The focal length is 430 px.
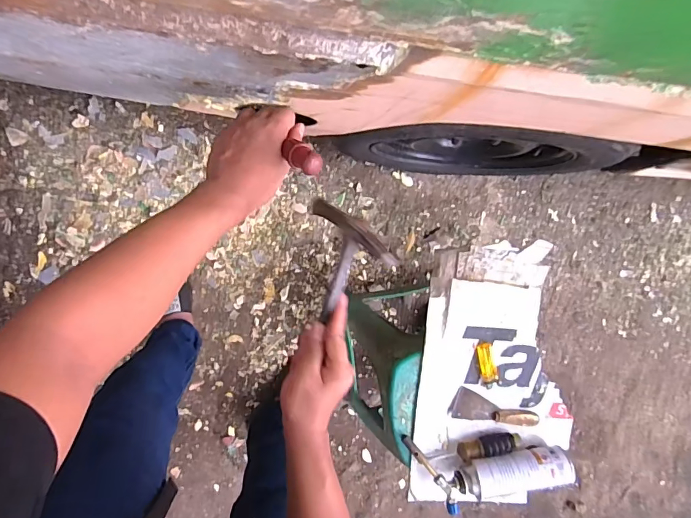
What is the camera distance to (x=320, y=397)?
41.6cm

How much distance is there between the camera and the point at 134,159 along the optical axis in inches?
40.14

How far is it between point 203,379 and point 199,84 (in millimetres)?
799

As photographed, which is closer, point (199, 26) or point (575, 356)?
point (199, 26)

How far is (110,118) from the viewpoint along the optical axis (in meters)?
1.014

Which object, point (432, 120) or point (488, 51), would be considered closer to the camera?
point (488, 51)

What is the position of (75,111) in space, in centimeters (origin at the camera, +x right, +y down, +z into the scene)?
(-63.3, -34.2, 99.6)

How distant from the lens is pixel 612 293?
50.86 inches

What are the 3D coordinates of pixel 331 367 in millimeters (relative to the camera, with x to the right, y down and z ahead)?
(-15, 111, 426)

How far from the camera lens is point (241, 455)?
1.111m

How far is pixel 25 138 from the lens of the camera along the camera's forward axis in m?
0.978

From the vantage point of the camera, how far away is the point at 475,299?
2.375ft

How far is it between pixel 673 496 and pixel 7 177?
205.1 centimetres

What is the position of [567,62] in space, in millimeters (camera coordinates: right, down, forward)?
(170, -149, 362)

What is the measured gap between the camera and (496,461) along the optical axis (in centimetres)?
72.0

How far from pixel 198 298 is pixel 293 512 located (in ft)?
2.429

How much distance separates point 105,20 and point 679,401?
1654 mm

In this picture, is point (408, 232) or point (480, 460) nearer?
point (480, 460)

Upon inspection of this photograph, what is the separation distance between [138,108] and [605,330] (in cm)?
138.9

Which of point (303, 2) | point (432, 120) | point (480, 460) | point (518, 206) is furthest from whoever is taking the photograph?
point (518, 206)

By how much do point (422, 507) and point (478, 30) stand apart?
4.237ft

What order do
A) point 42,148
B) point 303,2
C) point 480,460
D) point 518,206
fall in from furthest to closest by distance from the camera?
1. point 518,206
2. point 42,148
3. point 480,460
4. point 303,2

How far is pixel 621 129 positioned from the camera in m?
0.530
